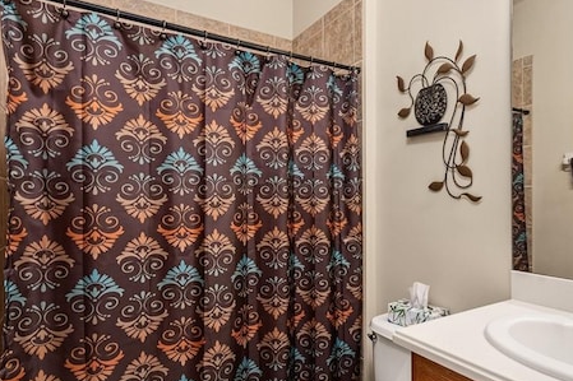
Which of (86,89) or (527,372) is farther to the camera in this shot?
(86,89)

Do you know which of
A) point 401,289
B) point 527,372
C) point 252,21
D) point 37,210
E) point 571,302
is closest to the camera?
point 527,372

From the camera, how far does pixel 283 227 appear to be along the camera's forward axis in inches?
64.9

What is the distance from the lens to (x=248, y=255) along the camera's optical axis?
156cm

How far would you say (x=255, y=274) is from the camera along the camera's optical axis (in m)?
1.57

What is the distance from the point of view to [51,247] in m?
1.29

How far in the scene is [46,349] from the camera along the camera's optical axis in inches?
49.6

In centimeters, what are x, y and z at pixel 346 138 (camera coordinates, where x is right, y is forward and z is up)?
(31, 183, 26)

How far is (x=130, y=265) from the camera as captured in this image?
1372 mm

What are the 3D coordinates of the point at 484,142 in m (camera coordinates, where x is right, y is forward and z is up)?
(0.74, 1.29, 0.18)

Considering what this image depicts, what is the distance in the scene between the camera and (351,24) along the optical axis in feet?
6.39

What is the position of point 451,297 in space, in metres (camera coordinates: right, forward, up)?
(0.67, 1.40, -0.44)

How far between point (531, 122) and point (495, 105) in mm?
148

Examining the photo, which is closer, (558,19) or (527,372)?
(527,372)

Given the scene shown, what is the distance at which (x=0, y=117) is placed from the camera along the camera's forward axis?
1.60 meters

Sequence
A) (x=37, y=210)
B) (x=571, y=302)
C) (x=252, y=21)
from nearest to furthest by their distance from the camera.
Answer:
(x=571, y=302), (x=37, y=210), (x=252, y=21)

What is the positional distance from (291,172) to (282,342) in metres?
0.77

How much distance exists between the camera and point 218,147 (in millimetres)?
1529

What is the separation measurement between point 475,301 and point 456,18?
43.7 inches

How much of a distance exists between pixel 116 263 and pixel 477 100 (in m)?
1.44

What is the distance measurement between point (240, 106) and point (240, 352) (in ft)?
3.42

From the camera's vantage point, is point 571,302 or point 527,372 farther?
point 571,302

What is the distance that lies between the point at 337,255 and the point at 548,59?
3.78 feet
